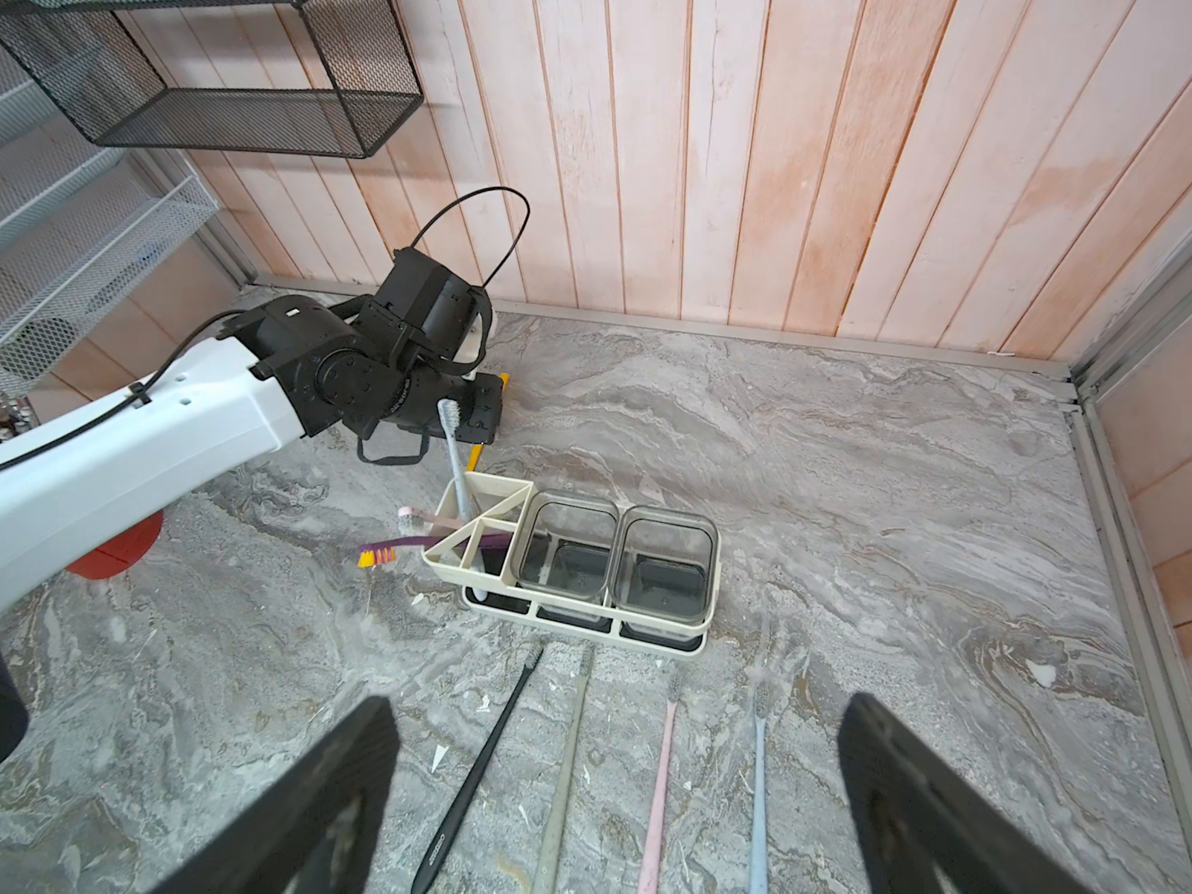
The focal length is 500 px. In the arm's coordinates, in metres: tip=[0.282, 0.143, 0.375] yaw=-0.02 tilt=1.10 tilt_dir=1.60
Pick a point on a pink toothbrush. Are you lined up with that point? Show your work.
Pink toothbrush: pixel (661, 780)
Spot straight below the gripper: (669, 806)
Offset right in the picture: about -0.005 m
Offset up in the picture: about 0.016 m
Picture right, in the arm's axes = (cos(yaw), sin(yaw)) = (cos(-0.02), sin(-0.02)) = (1.000, -0.020)
Picture up, in the arm's axes = (-sin(yaw), cos(yaw)) = (0.020, 1.000)
Move = offset right * picture right + offset up * picture up = -0.005 * (1.000, -0.020) + 0.016 * (0.020, 1.000) = (-0.005, 0.016) m
Goal = tip + move = (0.282, 0.143) + (-0.005, 0.016) = (0.277, 0.159) m
Distance to move = sqrt((-0.005)^2 + 0.016^2) = 0.017 m
Lined up (within 0.02 m)? 0.017 < 0.02, so yes
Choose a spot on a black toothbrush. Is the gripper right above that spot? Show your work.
Black toothbrush: pixel (443, 839)
Spot straight below the gripper: (669, 806)
Offset right in the picture: about -0.175 m
Offset up in the picture: about -0.020 m
Picture right, in the arm's axes = (cos(yaw), sin(yaw)) = (cos(-0.02), sin(-0.02)) = (1.000, -0.020)
Picture up, in the arm's axes = (-sin(yaw), cos(yaw)) = (0.020, 1.000)
Move = offset right * picture right + offset up * picture up = -0.175 * (1.000, -0.020) + (-0.020) * (0.020, 1.000) = (-0.175, -0.017) m
Goal = tip + move = (0.282, 0.143) + (-0.175, -0.017) = (0.107, 0.126) m
Distance to move = sqrt((-0.175)^2 + (-0.017)^2) = 0.176 m
Lined up (within 0.02 m)? 0.176 >= 0.02, so no
